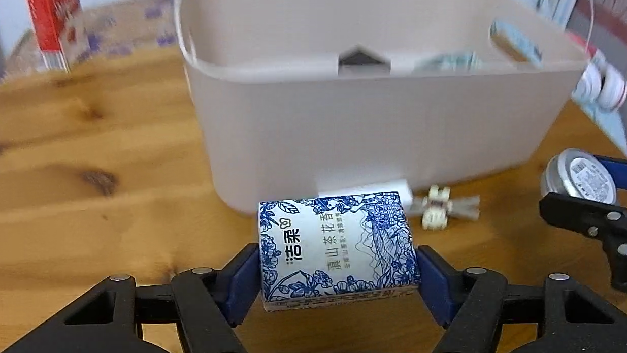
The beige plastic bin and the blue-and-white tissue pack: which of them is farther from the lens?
It's the beige plastic bin.
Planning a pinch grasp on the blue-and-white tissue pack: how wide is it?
It measures about 2.3 in.
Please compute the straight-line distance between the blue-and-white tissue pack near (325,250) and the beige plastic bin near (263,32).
Estimated: 10.4 in.
